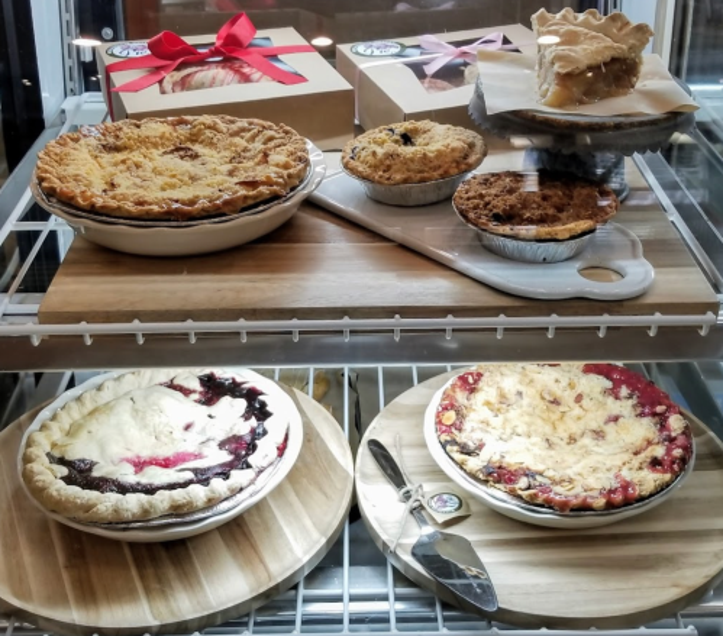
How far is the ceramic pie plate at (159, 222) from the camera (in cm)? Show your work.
Edge pixels: (29, 188), (319, 183)
True size ≈ 28.8 cm
Size in pixels = √((319 - 29)² + (188 - 183)²) = 290 px
Focal length ≈ 920 px
Distance from the camera = focal length · true size / size in pixels = 920 · 28.8 / 290 = 91.4 cm
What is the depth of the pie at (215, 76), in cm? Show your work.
Edge pixels: (159, 89), (267, 76)
True size ≈ 13.8 cm
Size in pixels = √((267 - 159)² + (89 - 76)²) = 109 px
Distance from the camera = focal length · true size / size in pixels = 920 · 13.8 / 109 = 116.5 cm
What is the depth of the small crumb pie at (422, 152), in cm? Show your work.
Edge pixels: (341, 157), (485, 146)
True size ≈ 16.1 cm
Size in pixels = √((485 - 341)² + (157 - 146)²) = 144 px
Distance from the camera = focal length · true size / size in pixels = 920 · 16.1 / 144 = 102.9 cm
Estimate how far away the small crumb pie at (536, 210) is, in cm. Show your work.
Edge pixels: (453, 195), (610, 218)
True size ≈ 16.4 cm
Size in pixels = √((610 - 453)² + (218 - 195)²) = 159 px
Distance from the camera = focal length · true size / size in pixels = 920 · 16.4 / 159 = 94.9 cm
